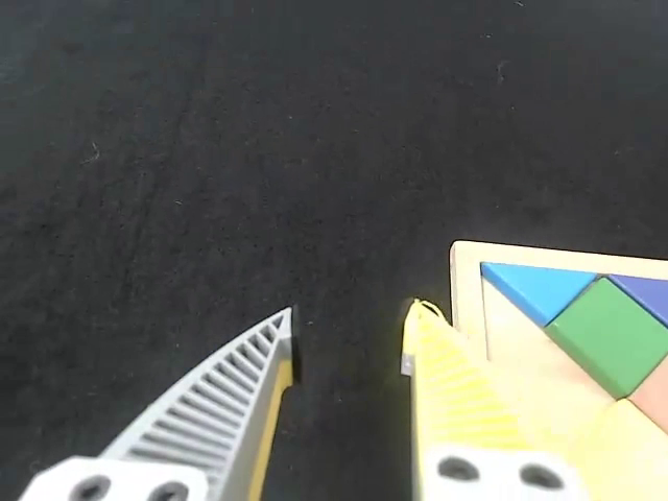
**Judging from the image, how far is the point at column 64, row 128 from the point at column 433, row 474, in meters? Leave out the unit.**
0.244

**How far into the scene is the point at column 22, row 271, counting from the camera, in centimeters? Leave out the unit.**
19.7

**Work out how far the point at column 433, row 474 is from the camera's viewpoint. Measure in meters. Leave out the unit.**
0.072

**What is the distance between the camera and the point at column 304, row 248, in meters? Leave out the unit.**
0.209

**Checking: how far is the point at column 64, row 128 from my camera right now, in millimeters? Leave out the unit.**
242

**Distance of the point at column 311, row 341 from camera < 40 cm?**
yes

